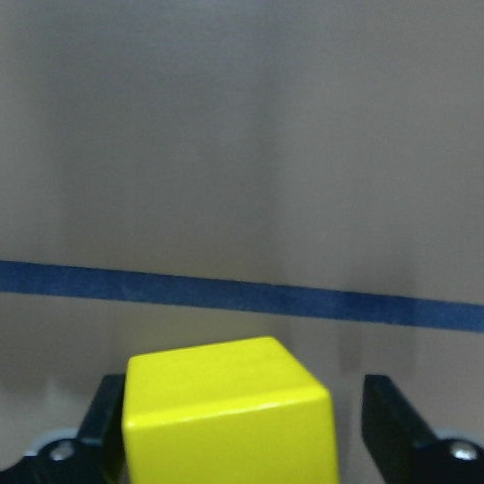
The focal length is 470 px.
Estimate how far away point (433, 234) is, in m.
0.17
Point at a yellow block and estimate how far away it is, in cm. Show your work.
Position in the image: (233, 412)
Edge pixels: (124, 410), (332, 410)
Size in pixels = 332 − 124 = 208 px
Actual size ≈ 5.3 cm
Depth = focal length × actual size / size in pixels = 470 × 5.3 / 208 = 12.0 cm
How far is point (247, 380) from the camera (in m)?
0.13
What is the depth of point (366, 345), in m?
0.17
